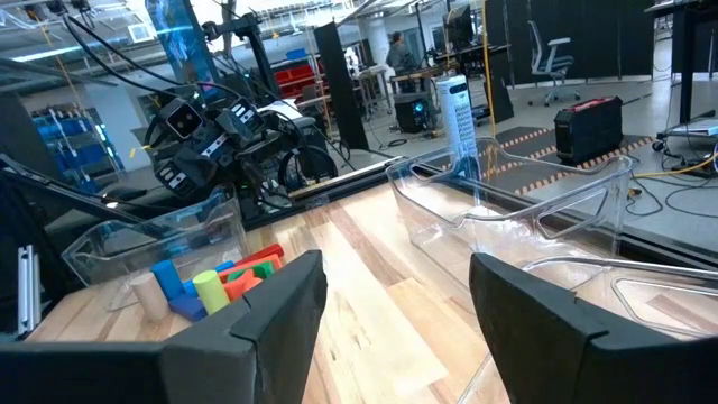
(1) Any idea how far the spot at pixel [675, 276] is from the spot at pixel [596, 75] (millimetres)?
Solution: 5092 millimetres.
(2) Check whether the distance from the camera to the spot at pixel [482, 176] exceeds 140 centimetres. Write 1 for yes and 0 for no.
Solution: 0
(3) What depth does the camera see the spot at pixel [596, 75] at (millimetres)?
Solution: 4403 millimetres.
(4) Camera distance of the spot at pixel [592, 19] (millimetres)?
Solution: 4202 millimetres.
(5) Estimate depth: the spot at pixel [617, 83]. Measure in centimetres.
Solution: 443.2 centimetres.
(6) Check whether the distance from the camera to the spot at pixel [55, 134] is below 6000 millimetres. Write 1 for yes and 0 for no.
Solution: 1
